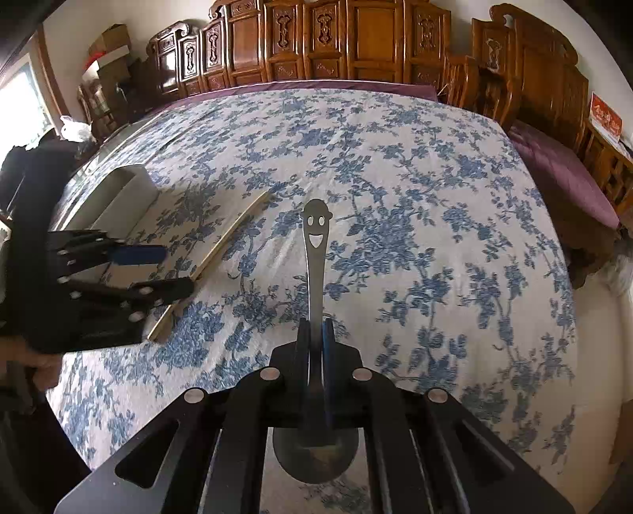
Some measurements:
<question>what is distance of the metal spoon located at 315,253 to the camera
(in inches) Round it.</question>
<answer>6</answer>
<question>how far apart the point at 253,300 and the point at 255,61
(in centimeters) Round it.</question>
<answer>140</answer>
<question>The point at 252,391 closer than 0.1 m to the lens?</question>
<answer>yes</answer>
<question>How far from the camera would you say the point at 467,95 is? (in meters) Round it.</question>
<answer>0.41</answer>
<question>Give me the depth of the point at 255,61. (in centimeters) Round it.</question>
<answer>94</answer>
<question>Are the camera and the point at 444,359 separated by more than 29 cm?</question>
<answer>no</answer>
